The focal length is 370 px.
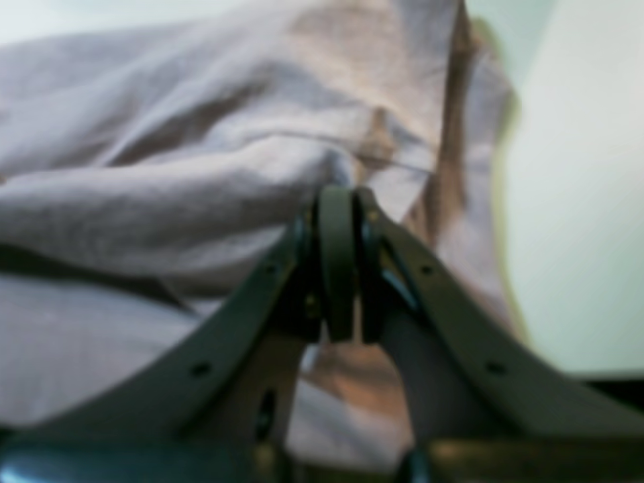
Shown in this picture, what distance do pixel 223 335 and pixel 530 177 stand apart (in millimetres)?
157

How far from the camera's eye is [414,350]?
77 millimetres

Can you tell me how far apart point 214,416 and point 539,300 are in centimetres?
15.1

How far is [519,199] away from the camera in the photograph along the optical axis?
16.2cm

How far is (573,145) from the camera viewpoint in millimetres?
163

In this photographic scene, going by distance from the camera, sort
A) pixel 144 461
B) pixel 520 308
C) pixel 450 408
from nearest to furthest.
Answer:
pixel 144 461 → pixel 450 408 → pixel 520 308

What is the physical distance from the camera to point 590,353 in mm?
148

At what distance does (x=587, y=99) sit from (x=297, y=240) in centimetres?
16.6

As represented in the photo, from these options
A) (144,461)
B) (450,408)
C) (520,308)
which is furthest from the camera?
(520,308)

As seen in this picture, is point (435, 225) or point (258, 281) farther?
point (435, 225)

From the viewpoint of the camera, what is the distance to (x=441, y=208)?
160 mm

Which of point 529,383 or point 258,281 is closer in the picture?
point 529,383

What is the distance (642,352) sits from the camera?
14.5cm

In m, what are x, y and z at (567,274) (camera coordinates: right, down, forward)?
(0.110, 0.015, 0.155)

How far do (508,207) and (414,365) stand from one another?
0.114 metres

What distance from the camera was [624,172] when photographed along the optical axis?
15.8cm

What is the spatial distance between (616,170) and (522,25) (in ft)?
0.280

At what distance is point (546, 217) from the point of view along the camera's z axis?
0.524ft

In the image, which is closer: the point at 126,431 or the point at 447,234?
the point at 126,431

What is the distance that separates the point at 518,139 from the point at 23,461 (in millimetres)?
191

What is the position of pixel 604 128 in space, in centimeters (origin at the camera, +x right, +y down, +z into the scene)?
(13.3, -5.4, 16.3)

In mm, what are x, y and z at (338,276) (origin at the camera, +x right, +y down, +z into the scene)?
(4, 9, 94)

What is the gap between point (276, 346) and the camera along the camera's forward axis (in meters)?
0.075
